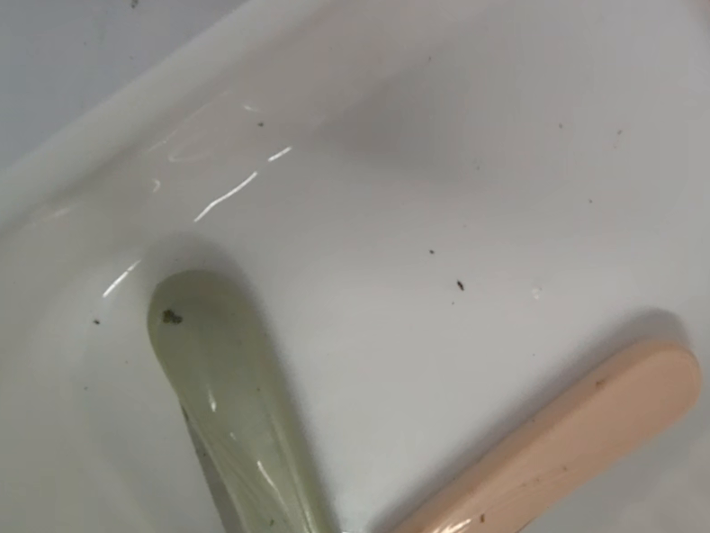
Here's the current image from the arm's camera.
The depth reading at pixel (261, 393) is 14.1 cm.
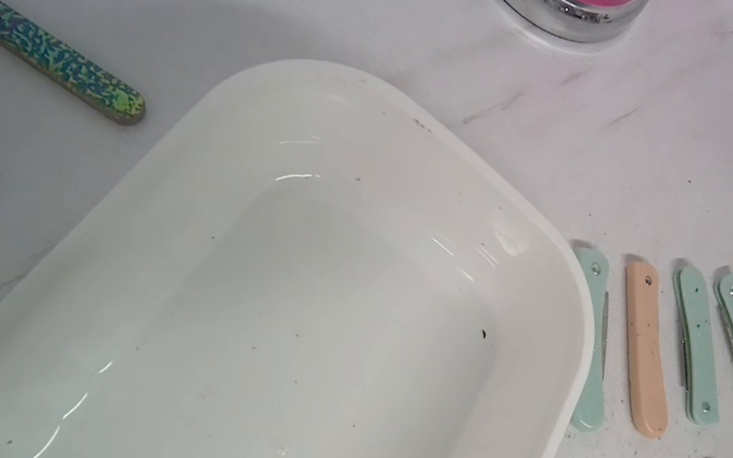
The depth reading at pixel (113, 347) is 22.8 cm.
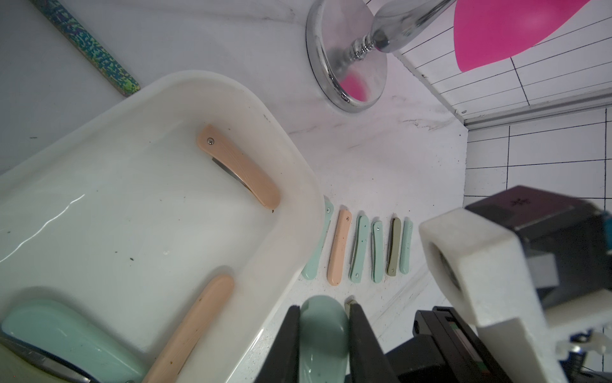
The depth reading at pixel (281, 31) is 25.3 cm.
